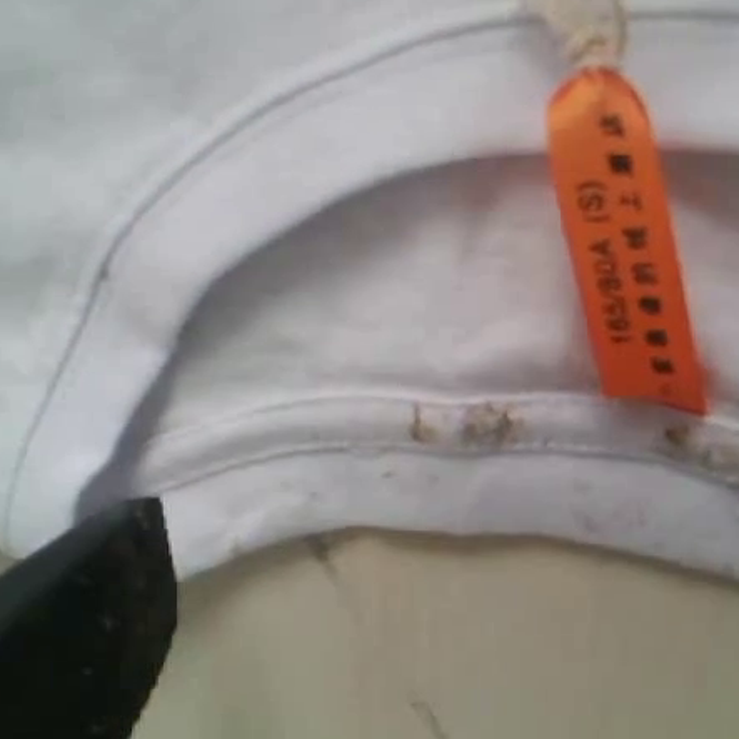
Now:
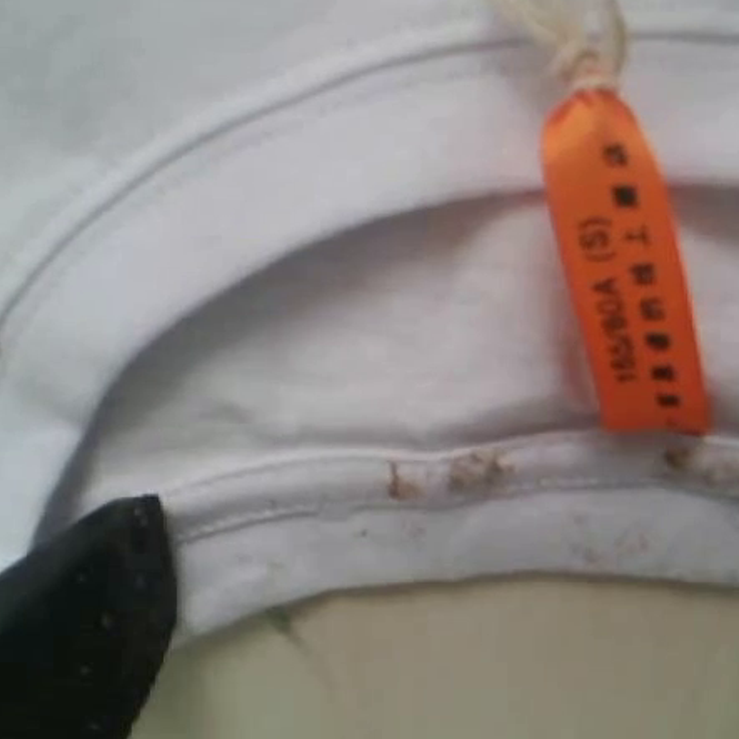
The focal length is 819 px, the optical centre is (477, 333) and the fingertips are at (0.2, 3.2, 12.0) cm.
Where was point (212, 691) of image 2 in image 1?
[255, 608]
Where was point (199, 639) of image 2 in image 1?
[245, 555]
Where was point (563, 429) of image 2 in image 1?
[571, 390]
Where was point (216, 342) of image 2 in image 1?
[278, 280]
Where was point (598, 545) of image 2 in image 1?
[598, 515]
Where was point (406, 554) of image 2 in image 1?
[422, 501]
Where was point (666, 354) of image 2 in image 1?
[659, 319]
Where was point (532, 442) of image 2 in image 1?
[543, 400]
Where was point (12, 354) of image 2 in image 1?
[118, 280]
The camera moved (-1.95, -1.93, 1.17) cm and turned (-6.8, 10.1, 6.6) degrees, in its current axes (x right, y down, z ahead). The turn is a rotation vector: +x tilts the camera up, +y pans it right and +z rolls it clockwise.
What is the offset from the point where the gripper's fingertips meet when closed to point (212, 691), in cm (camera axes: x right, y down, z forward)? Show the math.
In image 1: (255, 608)
Lens distortion: small
Corrected for the turn = (255, 608) rotated by (6.8, -10.1, -6.6) degrees = (131, 549)
Parallax in y = 549 - 691 = -142 px
Pixels from centre = 549 - 333 = 216 px
Depth = (focal length * move down - pixels from centre * move ahead) / parallax = (819 * (-1.93) - 216 * 1.17) / (-142) = (-1580.67 - 252.72) / (-142) = -1833.39 / (-142) = 12.9 cm
Right of the camera = (x - centre x) * depth / focal length = (212 - 477) * 12.9 / 819 = -4.2 cm
Down from the camera = (y - centre y) * depth / focal length = (691 - 333) * 12.9 / 819 = 5.6 cm
From the fingertips = (right, down, depth) - fingertips = (-4.2, 5.6, 12.9) - (0.2, 3.2, 12.0) = (-4.4, 2.4, 0.9) cm
Would closing now pinch that exact spot? no
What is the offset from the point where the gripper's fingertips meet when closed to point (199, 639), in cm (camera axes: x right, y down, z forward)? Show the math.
In image 1: (245, 555)
Lens distortion: small
Corrected for the turn = (245, 555) rotated by (6.8, -10.1, -6.6) degrees = (112, 499)
Parallax in y = 499 - 639 = -140 px
Pixels from centre = 499 - 333 = 166 px
Depth = (focal length * move down - pixels from centre * move ahead) / parallax = (819 * (-1.93) - 166 * 1.17) / (-140) = (-1580.67 - 194.22) / (-140) = -1774.89 / (-140) = 12.7 cm
Right of the camera = (x - centre x) * depth / focal length = (199 - 477) * 12.7 / 819 = -4.3 cm
Down from the camera = (y - centre y) * depth / focal length = (639 - 333) * 12.7 / 819 = 4.7 cm
From the fingertips = (right, down, depth) - fingertips = (-4.3, 4.7, 12.7) - (0.2, 3.2, 12.0) = (-4.5, 1.5, 0.7) cm
Would closing now pinch that exact spot? maybe
